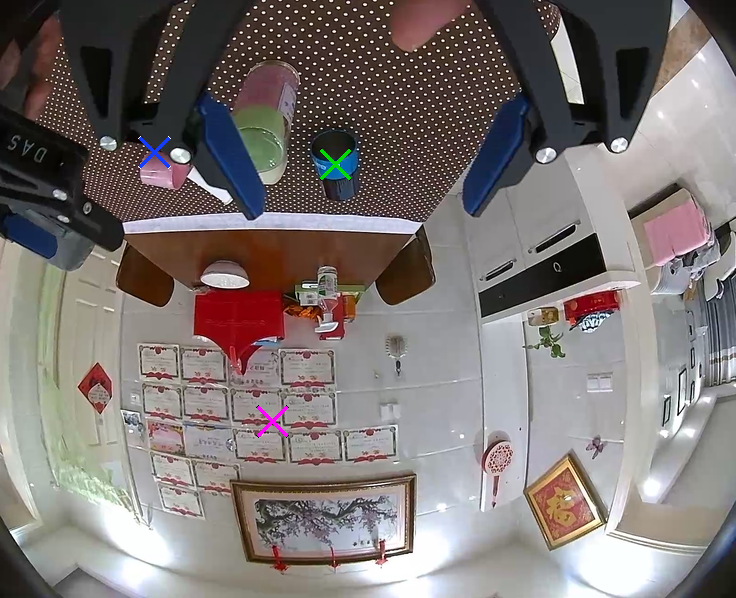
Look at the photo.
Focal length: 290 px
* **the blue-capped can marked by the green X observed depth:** 37 cm
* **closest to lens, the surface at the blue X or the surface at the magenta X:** the surface at the blue X
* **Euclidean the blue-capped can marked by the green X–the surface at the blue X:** 30 cm
